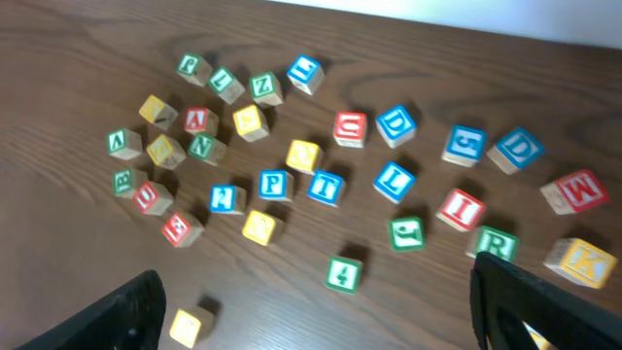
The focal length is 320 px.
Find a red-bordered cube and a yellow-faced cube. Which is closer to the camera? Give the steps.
Red-bordered cube: at (575, 193), depth: about 27.3 cm
Yellow-faced cube: at (303, 160), depth: about 34.7 cm
Depths: 27.3 < 34.7
Closer to the camera: red-bordered cube
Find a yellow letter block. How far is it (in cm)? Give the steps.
Pixel: (577, 261)
Edges: (570, 279), (590, 244)
Span in pixels = sqrt((590 - 570)^2 + (279 - 244)^2) = 40 px
Physical span: about 3.3 cm
Depth = focal length * physical span / span in pixels = 320 * 3.3 / 40 = 26.4 cm
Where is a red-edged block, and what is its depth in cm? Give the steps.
Pixel: (461, 212)
Edges: (452, 226), (470, 195)
Span in pixels = sqrt((470 - 452)^2 + (226 - 195)^2) = 36 px
Physical span: about 3.4 cm
Depth = focal length * physical span / span in pixels = 320 * 3.4 / 36 = 30.2 cm
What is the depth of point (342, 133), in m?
0.341
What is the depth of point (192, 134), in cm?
42.7
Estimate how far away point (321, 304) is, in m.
0.338
